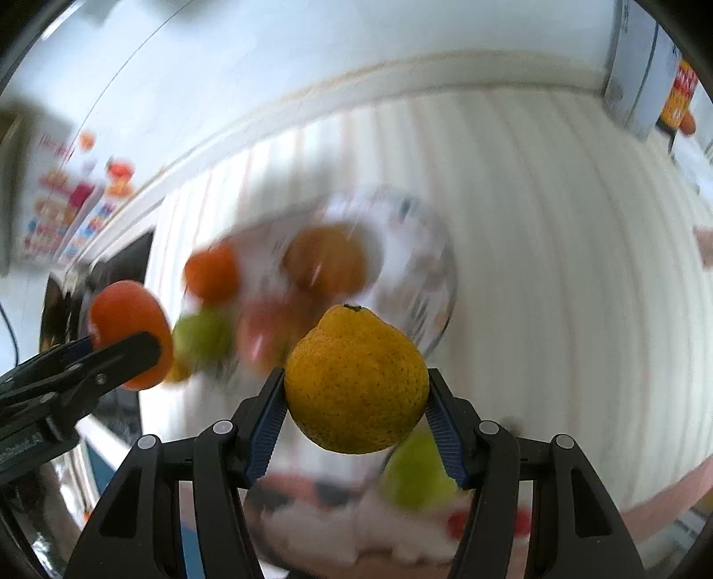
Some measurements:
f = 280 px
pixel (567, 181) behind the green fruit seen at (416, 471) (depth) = 3.3cm
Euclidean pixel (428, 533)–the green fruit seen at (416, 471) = 9.4cm
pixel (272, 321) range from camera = 17.2cm
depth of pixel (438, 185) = 22.2cm
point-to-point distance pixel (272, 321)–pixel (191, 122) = 31.9cm
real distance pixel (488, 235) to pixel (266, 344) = 18.6cm
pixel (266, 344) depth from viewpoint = 16.8cm
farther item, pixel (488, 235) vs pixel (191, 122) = pixel (191, 122)
